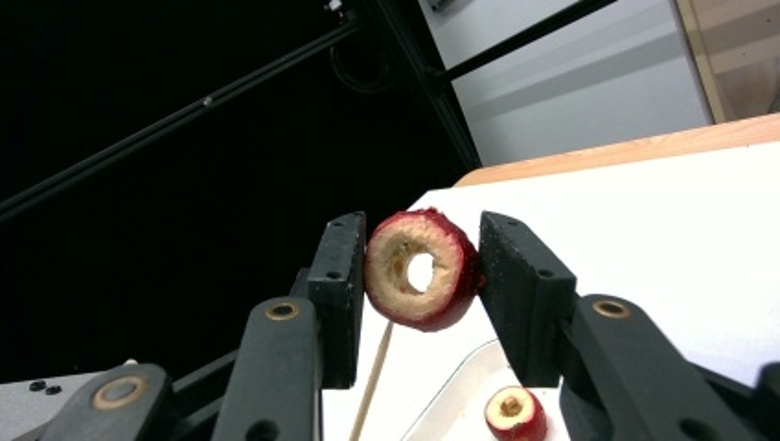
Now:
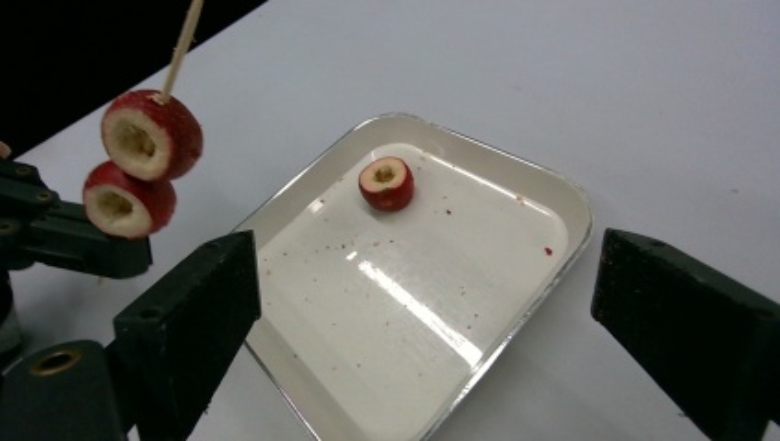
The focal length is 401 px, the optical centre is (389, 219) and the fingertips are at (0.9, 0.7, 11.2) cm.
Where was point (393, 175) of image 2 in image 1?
[521, 406]
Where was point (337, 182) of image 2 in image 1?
[460, 419]
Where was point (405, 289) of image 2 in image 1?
out of view
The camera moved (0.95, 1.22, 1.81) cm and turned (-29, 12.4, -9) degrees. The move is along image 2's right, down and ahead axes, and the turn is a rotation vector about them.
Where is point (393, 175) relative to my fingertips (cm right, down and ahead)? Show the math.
In image 1: (521, 406)
Lens distortion: small, but the shift is too small to rely on once the turn is undone
Depth ≈ 21.6 cm
Right of the camera = (x - centre x) * depth / focal length = (393 - 389) * 21.6 / 401 = 0.2 cm
Down from the camera = (y - centre y) * depth / focal length = (175 - 219) * 21.6 / 401 = -2.4 cm
Offset = (right, down, depth) - fingertips = (0.2, -2.4, 21.6) - (0.9, 0.7, 11.2) = (-0.7, -3.1, 10.4) cm
Between the fingers? no
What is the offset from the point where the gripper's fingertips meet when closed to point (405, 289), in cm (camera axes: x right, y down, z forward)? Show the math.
In image 1: out of view, so can't triangulate
Depth ≈ 18.6 cm
Right of the camera = (x - centre x) * depth / focal length = (405 - 389) * 18.6 / 401 = 0.7 cm
Down from the camera = (y - centre y) * depth / focal length = (289 - 219) * 18.6 / 401 = 3.2 cm
Offset = (right, down, depth) - fingertips = (0.7, 3.2, 18.6) - (0.9, 0.7, 11.2) = (-0.2, 2.5, 7.4) cm
Between the fingers? no
